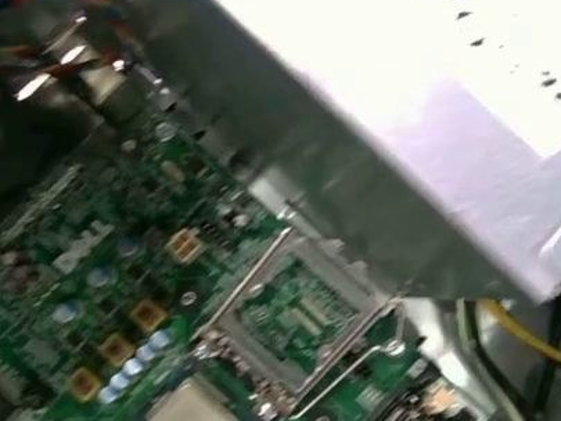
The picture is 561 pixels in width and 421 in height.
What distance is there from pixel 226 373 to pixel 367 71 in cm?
16.1

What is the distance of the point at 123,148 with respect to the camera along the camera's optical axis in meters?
0.230

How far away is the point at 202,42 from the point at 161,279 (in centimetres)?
12.4

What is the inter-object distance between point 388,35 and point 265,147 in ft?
0.292

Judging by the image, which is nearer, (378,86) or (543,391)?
(378,86)

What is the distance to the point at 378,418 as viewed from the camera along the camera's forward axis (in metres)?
0.217

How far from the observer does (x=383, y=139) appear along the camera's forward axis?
0.092m

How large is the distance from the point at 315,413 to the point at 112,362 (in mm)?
83

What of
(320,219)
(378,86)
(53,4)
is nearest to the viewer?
(378,86)

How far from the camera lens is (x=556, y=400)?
0.228m

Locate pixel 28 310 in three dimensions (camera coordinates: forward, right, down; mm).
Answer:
(230, -102, 41)

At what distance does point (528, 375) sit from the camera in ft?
0.754

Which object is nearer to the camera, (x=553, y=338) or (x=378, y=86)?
(x=378, y=86)

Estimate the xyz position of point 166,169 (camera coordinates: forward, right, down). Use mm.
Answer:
(237, -47, -17)

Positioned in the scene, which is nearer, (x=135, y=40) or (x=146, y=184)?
(x=135, y=40)

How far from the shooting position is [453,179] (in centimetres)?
9.0

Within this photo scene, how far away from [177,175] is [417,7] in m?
0.157

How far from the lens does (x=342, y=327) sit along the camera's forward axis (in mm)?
226

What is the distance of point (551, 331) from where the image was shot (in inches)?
9.15

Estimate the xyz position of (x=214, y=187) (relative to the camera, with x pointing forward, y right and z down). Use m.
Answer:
(0.236, -0.028, -0.009)

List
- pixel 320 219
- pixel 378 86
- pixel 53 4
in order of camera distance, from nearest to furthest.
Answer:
1. pixel 378 86
2. pixel 53 4
3. pixel 320 219

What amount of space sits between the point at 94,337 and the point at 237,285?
0.201ft

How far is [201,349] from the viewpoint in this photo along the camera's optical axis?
0.224 metres
